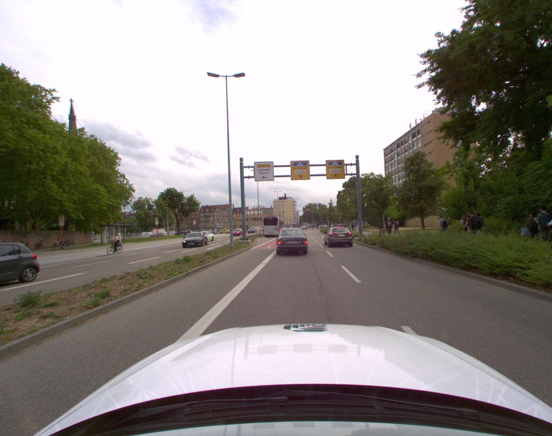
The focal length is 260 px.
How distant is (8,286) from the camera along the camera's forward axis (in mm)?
9457

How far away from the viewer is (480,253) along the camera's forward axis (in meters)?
6.63

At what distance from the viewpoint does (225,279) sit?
306 inches

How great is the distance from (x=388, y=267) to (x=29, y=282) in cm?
1276

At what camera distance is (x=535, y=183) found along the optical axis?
11513 mm

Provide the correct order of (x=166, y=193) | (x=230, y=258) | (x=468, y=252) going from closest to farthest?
(x=468, y=252)
(x=230, y=258)
(x=166, y=193)

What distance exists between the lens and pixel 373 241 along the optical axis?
17668 mm

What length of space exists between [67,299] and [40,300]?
42 centimetres

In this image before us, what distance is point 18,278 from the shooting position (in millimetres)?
9986

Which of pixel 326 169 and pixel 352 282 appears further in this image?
pixel 326 169

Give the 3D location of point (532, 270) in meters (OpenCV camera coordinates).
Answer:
(5.59, 1.11, 5.17)

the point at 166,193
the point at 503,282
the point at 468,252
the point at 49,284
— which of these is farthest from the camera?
the point at 166,193

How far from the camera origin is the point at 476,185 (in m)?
22.6

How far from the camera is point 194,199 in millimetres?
63989

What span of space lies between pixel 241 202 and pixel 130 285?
56.6 feet

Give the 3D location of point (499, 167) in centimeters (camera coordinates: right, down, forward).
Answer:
(2280, -509, 2471)

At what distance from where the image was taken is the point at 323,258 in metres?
11.6

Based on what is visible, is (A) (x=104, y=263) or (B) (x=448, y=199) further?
(B) (x=448, y=199)

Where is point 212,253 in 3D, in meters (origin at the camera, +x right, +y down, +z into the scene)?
(-3.37, 1.95, 14.80)

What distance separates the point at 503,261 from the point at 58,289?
11.7m

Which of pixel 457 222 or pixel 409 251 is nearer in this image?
pixel 409 251

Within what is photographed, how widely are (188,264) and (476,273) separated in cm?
964

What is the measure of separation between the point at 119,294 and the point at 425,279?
7.36 meters
